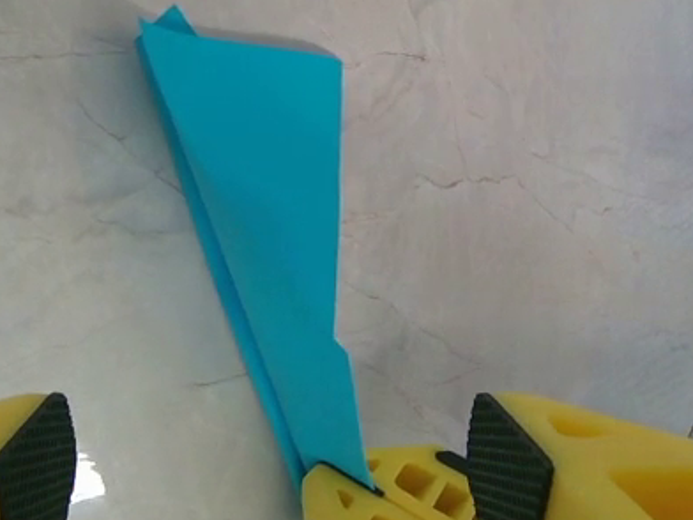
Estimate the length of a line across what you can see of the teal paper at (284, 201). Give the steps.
True size ≈ 13.2 cm
Endpoints: (234, 42), (367, 464)
Size in pixels = √((367 - 234)² + (464 - 42)²) = 442 px
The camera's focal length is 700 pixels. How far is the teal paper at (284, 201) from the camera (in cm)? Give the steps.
Distance = focal length · true size / size in pixels = 700 · 13.2 / 442 = 20.9 cm
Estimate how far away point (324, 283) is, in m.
0.234
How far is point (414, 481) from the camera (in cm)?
21.5
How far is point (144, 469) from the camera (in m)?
0.198
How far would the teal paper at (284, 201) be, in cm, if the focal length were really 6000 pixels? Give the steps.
Distance = focal length · true size / size in pixels = 6000 · 13.2 / 442 = 179.2 cm
